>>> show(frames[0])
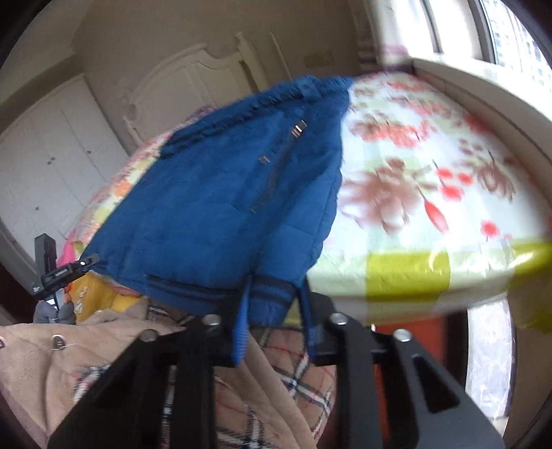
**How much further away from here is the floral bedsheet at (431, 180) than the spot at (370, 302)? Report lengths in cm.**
My estimate is 2.2 cm.

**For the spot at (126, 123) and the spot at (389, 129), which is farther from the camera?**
The spot at (126, 123) is further away.

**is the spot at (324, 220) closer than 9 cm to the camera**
Nope.

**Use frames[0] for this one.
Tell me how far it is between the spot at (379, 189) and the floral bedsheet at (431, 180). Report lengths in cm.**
Around 5.2 cm.

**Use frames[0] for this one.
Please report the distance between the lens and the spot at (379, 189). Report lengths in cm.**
That's 16.5 cm.

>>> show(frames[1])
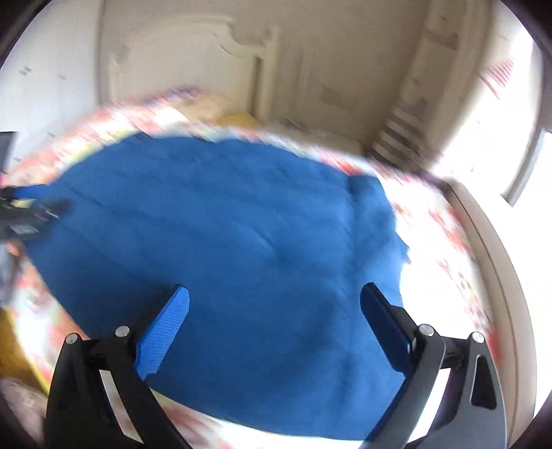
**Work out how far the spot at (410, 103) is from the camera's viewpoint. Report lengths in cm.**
Depth: 58.3 cm.

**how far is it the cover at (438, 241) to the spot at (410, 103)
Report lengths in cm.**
The distance is about 62.3 cm.

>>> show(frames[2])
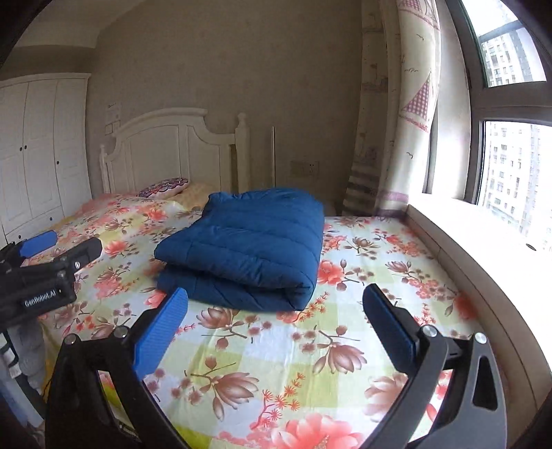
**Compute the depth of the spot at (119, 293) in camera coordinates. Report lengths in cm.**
Depth: 30.6 cm.

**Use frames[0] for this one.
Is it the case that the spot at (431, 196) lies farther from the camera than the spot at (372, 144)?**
Nope.

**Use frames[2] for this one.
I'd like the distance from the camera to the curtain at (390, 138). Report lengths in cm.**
Around 52.2 cm.

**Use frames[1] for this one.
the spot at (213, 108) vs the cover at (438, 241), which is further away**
My answer is the spot at (213, 108).

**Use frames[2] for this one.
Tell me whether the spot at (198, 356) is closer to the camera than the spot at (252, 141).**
Yep.

